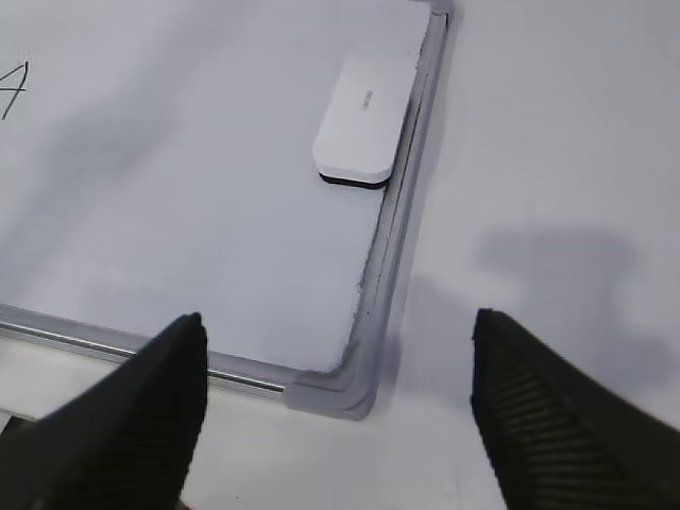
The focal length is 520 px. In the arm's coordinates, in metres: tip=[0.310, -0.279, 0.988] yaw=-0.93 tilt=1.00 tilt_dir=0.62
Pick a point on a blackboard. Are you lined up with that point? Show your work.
Blackboard: pixel (214, 256)
Where the gripper would land if it went straight down: (321, 477)
Error right in the image ≈ -0.077 m
Error up in the image ≈ 0.144 m
Image right, in the arm's axes = (cos(yaw), sin(yaw)) = (cos(-0.93), sin(-0.93)) = (0.598, -0.802)
Image up, in the arm's axes = (-sin(yaw), cos(yaw)) = (0.802, 0.598)
Move = error right × image right + error up × image up = -0.077 × (0.598, -0.802) + 0.144 × (0.802, 0.598) = (0.069, 0.148) m
Target = tip + move = (0.310, -0.279) + (0.069, 0.148) = (0.379, -0.131) m
Distance to move = √(0.069² + 0.148²) = 0.163 m
Lined up (within 0.02 m)? 0.163 ≥ 0.02, so no
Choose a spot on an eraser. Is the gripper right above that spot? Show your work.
Eraser: pixel (363, 118)
Where the gripper would land if it went straight down: (321, 477)
Error right in the image ≈ 0.030 m
Error up in the image ≈ 0.248 m
Image right, in the arm's axes = (cos(yaw), sin(yaw)) = (cos(-0.93), sin(-0.93)) = (0.598, -0.802)
Image up, in the arm's axes = (-sin(yaw), cos(yaw)) = (0.802, 0.598)
Move = error right × image right + error up × image up = 0.030 × (0.598, -0.802) + 0.248 × (0.802, 0.598) = (0.217, 0.124) m
Target = tip + move = (0.310, -0.279) + (0.217, 0.124) = (0.527, -0.155) m
Distance to move = √(0.217² + 0.124²) = 0.250 m
Lined up (within 0.02 m)? 0.250 ≥ 0.02, so no
